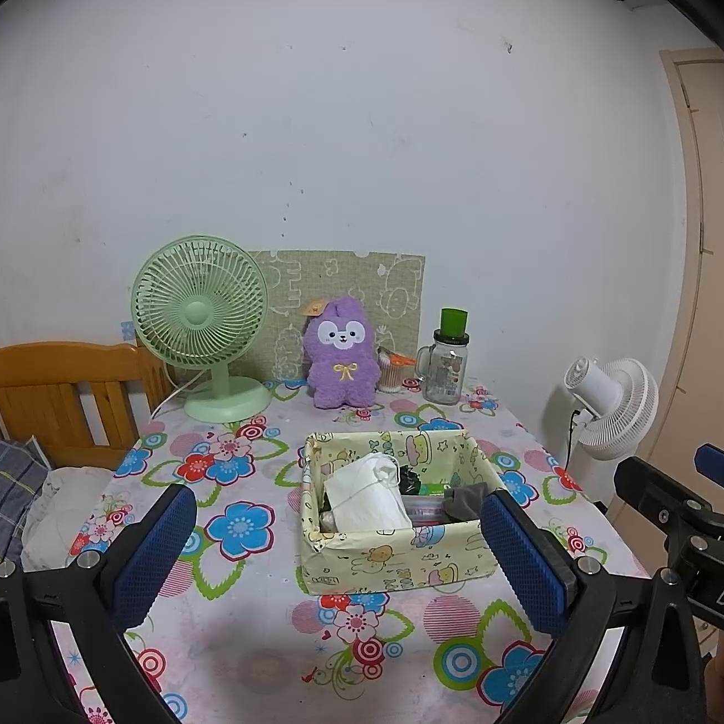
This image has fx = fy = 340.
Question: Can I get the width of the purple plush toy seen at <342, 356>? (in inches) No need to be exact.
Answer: Just about 5 inches.

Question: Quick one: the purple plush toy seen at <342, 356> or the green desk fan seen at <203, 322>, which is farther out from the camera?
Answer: The purple plush toy, I'd say.

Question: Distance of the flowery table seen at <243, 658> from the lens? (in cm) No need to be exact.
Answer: It's about 22 centimetres away.

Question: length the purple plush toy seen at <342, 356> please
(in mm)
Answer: It's about 214 millimetres long.

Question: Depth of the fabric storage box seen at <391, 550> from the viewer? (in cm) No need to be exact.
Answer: It's about 25 centimetres away.

